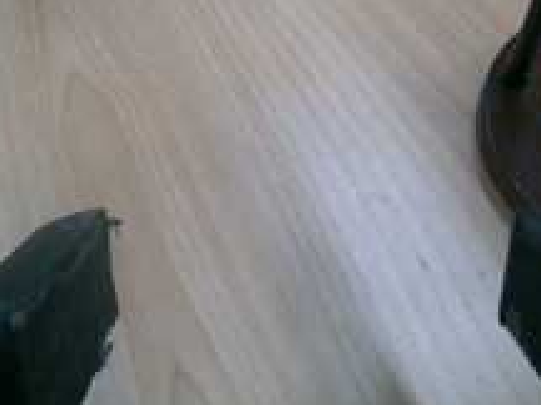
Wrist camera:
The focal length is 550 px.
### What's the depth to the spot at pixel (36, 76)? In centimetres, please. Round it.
Approx. 22 centimetres

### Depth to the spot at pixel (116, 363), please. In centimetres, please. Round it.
Approx. 16 centimetres

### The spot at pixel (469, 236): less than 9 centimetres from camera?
No

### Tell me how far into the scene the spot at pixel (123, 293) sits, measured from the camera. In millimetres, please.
Approx. 170 millimetres

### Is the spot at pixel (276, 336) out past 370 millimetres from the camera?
No

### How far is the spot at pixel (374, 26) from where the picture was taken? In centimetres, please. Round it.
Approx. 21 centimetres

